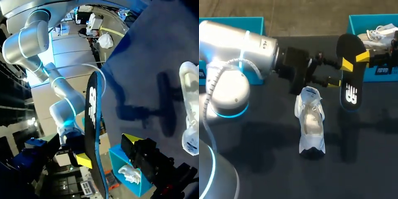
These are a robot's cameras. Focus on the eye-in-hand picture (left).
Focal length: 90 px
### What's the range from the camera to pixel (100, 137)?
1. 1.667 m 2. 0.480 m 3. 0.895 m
1. 1.667 m

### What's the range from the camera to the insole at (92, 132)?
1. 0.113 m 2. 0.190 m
1. 0.113 m

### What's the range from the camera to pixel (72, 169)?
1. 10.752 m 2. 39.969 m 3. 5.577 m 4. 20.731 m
3. 5.577 m

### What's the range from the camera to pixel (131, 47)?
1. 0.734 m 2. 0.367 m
2. 0.367 m

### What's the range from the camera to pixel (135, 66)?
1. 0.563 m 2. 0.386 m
2. 0.386 m

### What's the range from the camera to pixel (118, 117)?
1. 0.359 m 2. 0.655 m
2. 0.655 m

